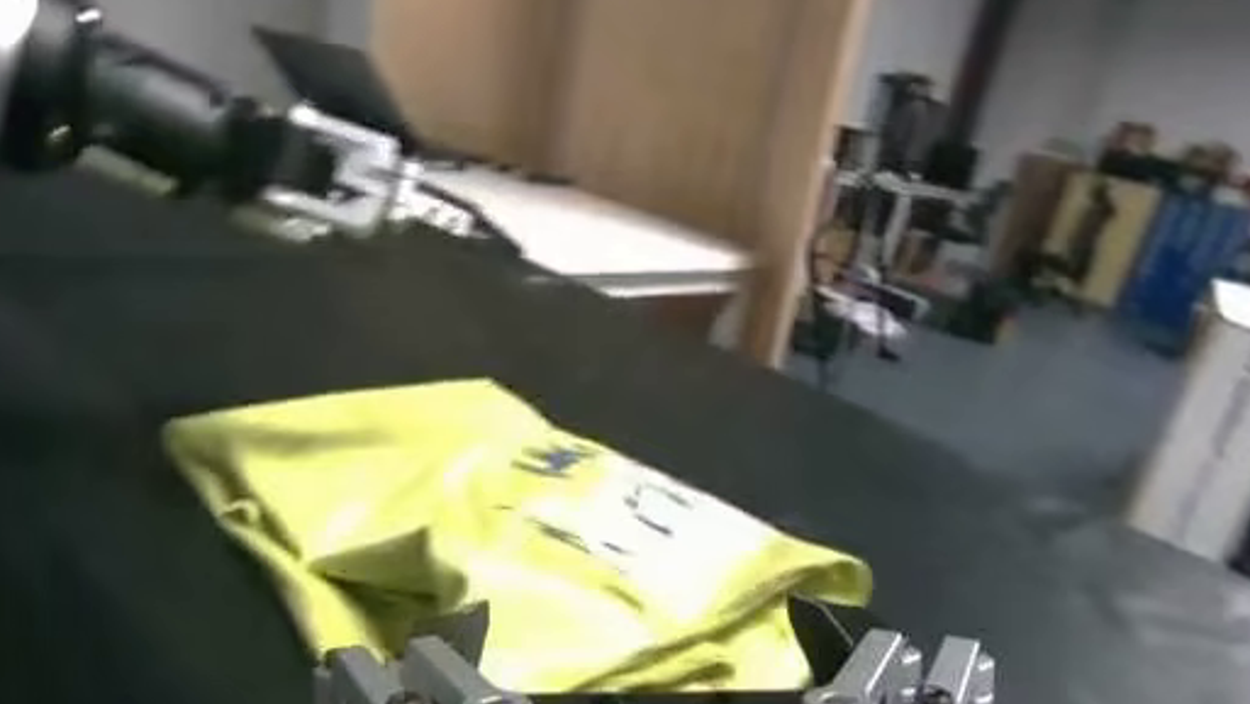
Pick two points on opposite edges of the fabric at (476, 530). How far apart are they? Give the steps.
Real span ≈ 31.0 cm
Edge pixels: (187, 477), (863, 602)
Span in pixels = √((863 − 187)² + (602 − 477)²) = 687 px
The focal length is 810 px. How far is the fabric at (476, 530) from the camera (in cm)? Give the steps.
Distance from the camera = focal length × real span ÷ span in pixels = 810 × 31.0 ÷ 687 = 36.6 cm
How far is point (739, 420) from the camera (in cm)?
61.2
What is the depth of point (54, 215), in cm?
76.0
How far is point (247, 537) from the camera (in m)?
0.33
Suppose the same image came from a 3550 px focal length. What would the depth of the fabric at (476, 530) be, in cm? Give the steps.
Distance from the camera = focal length × real span ÷ span in pixels = 3550 × 31.0 ÷ 687 = 160.2 cm
